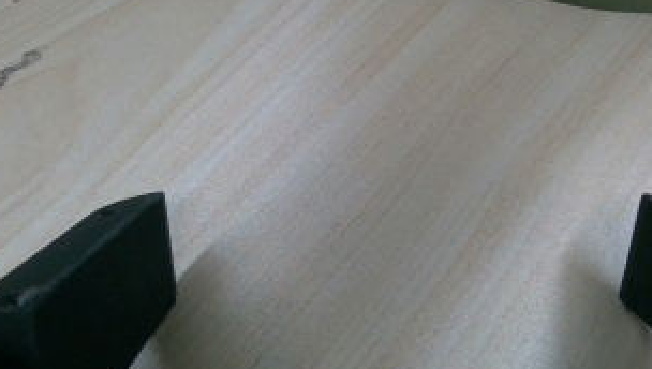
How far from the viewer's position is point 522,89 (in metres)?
0.118

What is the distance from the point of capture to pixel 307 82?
0.122 meters

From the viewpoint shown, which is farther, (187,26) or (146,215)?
(187,26)

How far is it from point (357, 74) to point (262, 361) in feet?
0.241

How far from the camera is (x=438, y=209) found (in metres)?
0.105

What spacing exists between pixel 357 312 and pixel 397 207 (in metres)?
0.025

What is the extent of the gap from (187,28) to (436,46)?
7.0cm

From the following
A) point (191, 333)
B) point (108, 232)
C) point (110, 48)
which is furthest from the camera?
point (110, 48)

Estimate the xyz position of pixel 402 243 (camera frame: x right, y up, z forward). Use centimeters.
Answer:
(1.7, -1.3, 10.2)

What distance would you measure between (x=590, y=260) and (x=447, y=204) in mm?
33

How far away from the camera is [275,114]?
0.389ft

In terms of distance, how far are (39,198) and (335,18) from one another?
88 mm

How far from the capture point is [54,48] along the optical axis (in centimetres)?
13.2

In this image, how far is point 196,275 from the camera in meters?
0.101

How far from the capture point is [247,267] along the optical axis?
0.102 metres

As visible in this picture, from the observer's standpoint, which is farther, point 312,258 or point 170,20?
point 170,20

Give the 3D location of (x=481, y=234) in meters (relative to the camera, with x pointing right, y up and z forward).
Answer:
(0.035, -0.011, 0.102)

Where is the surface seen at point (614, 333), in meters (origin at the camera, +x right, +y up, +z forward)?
(0.059, -0.030, 0.091)

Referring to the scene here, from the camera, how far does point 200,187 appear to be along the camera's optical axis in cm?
11.1

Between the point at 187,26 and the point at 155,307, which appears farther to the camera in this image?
the point at 187,26

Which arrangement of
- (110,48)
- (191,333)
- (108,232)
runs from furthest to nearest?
(110,48)
(191,333)
(108,232)

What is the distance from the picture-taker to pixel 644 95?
0.115 meters
